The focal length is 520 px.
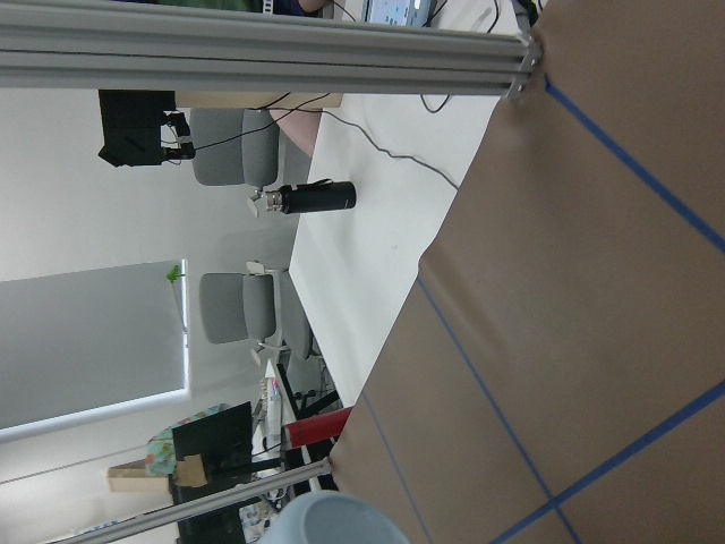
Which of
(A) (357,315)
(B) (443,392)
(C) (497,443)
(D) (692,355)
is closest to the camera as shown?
(D) (692,355)

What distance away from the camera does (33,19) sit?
37.3 centimetres

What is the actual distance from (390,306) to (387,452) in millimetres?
323

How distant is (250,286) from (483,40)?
8.860 ft

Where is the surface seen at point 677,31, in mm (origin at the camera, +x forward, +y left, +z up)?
(454, -274, 209)

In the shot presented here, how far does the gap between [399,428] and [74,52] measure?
859mm

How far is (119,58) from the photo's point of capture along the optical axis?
1.343 ft

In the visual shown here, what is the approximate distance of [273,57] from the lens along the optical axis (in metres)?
0.463

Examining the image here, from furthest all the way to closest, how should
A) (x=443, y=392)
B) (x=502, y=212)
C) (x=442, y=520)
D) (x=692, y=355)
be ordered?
(x=442, y=520), (x=443, y=392), (x=502, y=212), (x=692, y=355)

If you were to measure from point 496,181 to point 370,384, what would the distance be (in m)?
0.602

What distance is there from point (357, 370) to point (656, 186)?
3.475 ft

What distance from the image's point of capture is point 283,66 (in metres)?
0.472

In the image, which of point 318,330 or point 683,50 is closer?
point 683,50

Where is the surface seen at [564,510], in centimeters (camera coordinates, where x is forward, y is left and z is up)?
(66.2, -25.4, -30.4)

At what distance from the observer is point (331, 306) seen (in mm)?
1564

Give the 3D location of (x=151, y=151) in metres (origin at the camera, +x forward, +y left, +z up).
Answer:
(1.218, 0.494, 0.277)

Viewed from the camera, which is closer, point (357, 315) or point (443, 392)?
point (443, 392)

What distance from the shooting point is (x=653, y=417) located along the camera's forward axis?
530mm

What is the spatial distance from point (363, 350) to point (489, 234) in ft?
2.465

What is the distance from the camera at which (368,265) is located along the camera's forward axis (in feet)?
4.264

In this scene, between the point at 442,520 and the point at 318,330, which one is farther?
the point at 318,330

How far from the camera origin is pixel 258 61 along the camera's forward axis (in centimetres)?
46.1

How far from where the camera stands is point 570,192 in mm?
584
